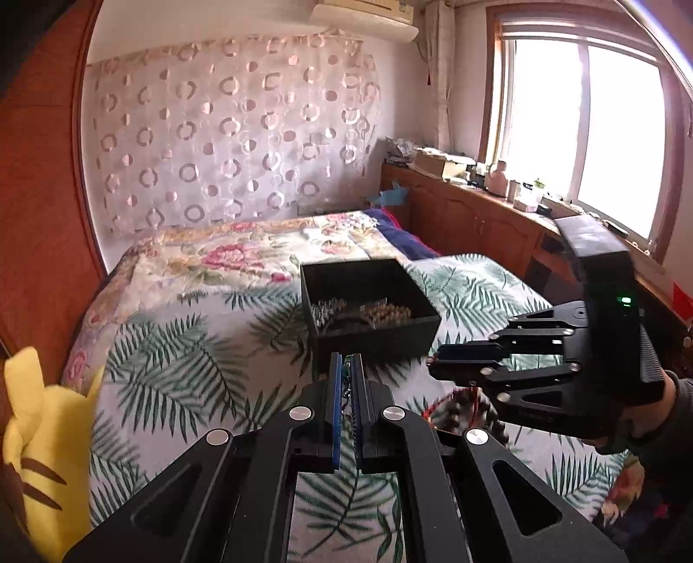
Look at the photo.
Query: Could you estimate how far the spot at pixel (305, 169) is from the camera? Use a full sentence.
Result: From where the picture was taken, the spot at pixel (305, 169) is about 195 cm away.
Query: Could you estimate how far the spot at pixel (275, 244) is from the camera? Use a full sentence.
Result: From where the picture was taken, the spot at pixel (275, 244) is about 118 cm away.
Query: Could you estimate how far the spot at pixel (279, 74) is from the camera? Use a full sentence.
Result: From where the picture was taken, the spot at pixel (279, 74) is about 141 cm away.
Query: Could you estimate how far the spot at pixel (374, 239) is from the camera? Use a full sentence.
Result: From where the picture was taken, the spot at pixel (374, 239) is about 128 cm away.
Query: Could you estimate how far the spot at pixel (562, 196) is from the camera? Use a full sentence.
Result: From where the picture was taken, the spot at pixel (562, 196) is about 124 cm away.
